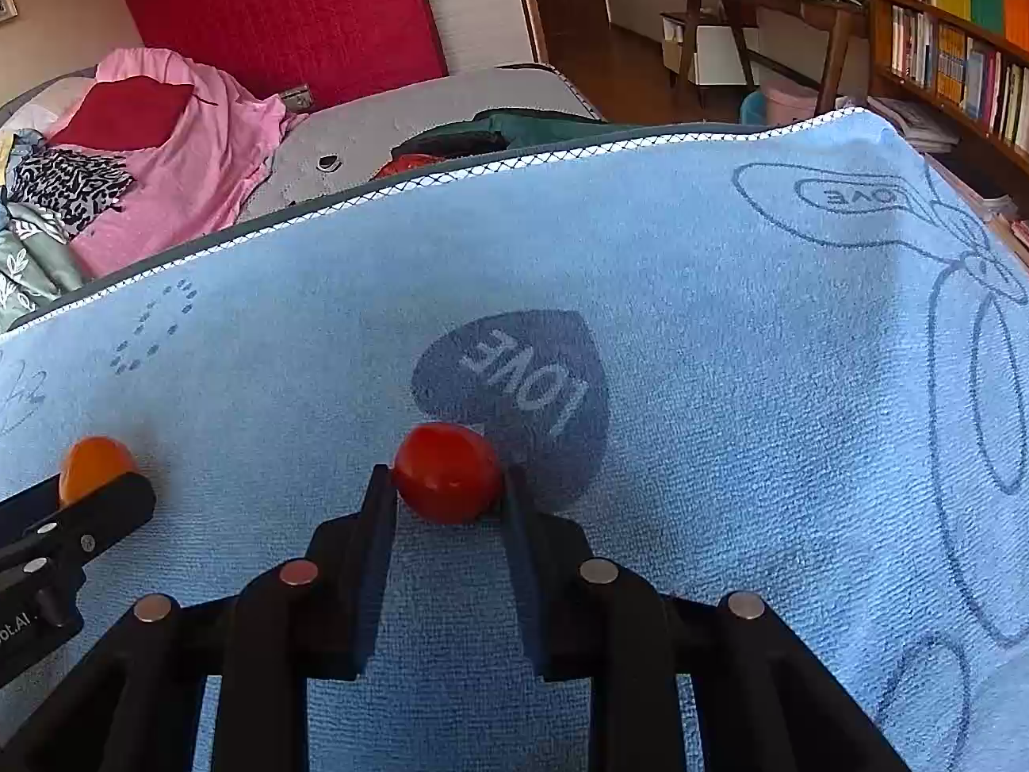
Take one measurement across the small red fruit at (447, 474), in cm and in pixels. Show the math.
True size: about 2.5 cm
Edge pixels: (427, 520), (469, 429)
Apparent size = sqrt((469 - 427)^2 + (520 - 429)^2) = 100 px
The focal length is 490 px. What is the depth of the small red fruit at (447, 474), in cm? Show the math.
Distance = focal length * true size / apparent size = 490 * 2.5 / 100 = 12.2 cm
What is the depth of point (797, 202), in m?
0.175
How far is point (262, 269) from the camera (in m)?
0.249
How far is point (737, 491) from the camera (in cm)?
10.6
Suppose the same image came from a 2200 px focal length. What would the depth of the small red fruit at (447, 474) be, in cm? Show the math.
Distance = focal length * true size / apparent size = 2200 * 2.5 / 100 = 55.0 cm
